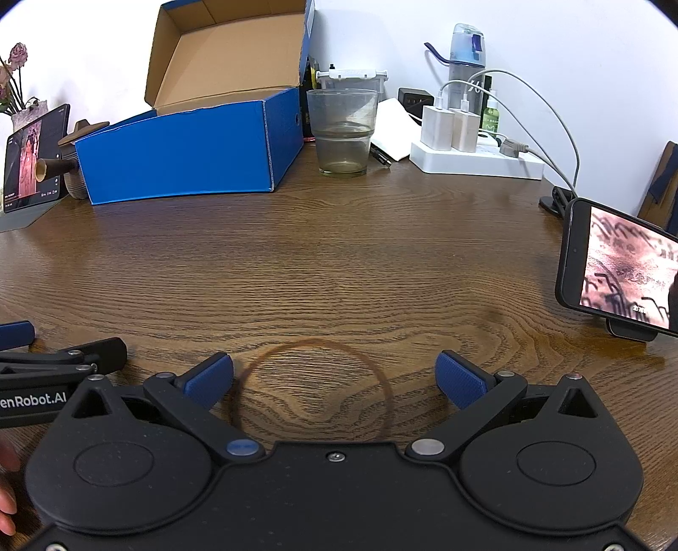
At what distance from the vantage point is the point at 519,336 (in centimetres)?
16.7

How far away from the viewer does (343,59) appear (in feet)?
1.64

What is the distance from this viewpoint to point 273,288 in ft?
0.67

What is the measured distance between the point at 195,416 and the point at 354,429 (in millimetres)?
82

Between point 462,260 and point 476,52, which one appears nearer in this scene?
point 462,260

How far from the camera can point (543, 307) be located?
185mm

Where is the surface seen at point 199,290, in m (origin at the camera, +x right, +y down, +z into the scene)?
(-0.093, 0.007, 0.204)

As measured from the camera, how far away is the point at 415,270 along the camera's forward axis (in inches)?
8.61

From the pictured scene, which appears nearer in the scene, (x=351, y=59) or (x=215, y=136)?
(x=215, y=136)

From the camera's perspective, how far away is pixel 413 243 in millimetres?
248

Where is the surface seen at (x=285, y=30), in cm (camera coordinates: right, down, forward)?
(-9.0, -44.0, 43.0)

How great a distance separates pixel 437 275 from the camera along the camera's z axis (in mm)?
215

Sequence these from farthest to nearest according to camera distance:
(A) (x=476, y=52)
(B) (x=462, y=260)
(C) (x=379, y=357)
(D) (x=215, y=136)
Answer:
1. (A) (x=476, y=52)
2. (D) (x=215, y=136)
3. (B) (x=462, y=260)
4. (C) (x=379, y=357)

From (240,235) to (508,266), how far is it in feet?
0.72

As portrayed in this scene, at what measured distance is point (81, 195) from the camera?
1.213 ft

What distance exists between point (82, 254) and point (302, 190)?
249 mm

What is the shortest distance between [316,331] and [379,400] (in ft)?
0.18
